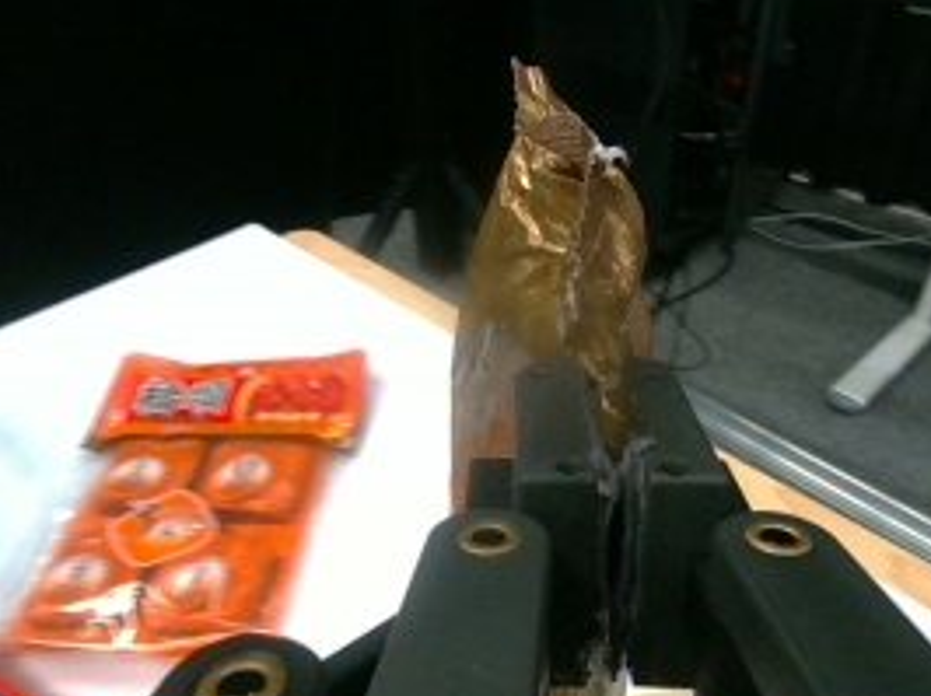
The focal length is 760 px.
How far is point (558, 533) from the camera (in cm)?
7.9
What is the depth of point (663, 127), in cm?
156.3
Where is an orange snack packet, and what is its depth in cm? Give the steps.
Pixel: (285, 396)
Opposite edges: (106, 400), (365, 396)
Size in pixels = sqrt((365 - 106)^2 + (400 - 396)^2) = 259 px
Physical size ≈ 18.6 cm
Depth = focal length * physical size / size in pixels = 760 * 18.6 / 259 = 54.6 cm
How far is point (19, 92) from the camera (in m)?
1.106
